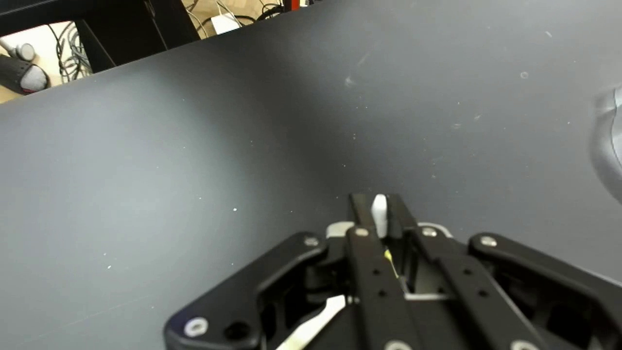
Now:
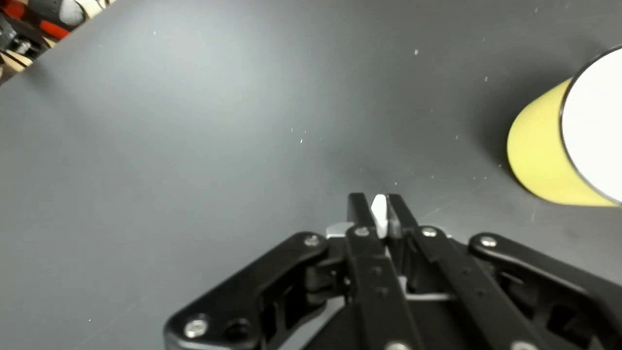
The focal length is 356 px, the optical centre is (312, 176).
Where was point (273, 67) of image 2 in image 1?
[110, 195]
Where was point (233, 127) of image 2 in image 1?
[51, 240]
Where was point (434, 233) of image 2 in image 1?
on the gripper
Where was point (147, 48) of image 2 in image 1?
[6, 153]
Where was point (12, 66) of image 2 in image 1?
out of view
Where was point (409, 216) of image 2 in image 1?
on the gripper
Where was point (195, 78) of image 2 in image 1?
[36, 188]
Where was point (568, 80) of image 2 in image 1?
hidden
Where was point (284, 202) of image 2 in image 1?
[67, 326]
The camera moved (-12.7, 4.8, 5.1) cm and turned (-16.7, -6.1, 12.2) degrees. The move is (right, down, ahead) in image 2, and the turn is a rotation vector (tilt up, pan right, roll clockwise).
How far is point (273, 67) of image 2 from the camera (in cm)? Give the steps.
Same point in image 1: (110, 195)
Lens distortion: small
Corrected for the turn = (110, 195) rotated by (16.7, 6.1, -12.2) degrees = (153, 129)
Disparity in x = 153 − 273 = -120 px
Pixels from centre = 153 − 312 = -159 px
Depth = (focal length × move right − pixels from centre × move ahead) / disparity = (356 × (-12.7) − (-159) × 5.1) / (-120) = (-4521.2 − (-810.9)) / (-120) = -3710.3 / (-120) = 30.9 cm
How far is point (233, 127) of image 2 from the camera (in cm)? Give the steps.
Same point in image 1: (51, 240)
Lens distortion: small
Corrected for the turn = (51, 240) rotated by (16.7, 6.1, -12.2) degrees = (118, 180)
Disparity in x = 118 − 233 = -115 px
Pixels from centre = 118 − 312 = -194 px
Depth = (focal length × move right − pixels from centre × move ahead) / disparity = (356 × (-12.7) − (-194) × 5.1) / (-115) = (-4521.2 − (-989.4)) / (-115) = -3531.8 / (-115) = 30.7 cm
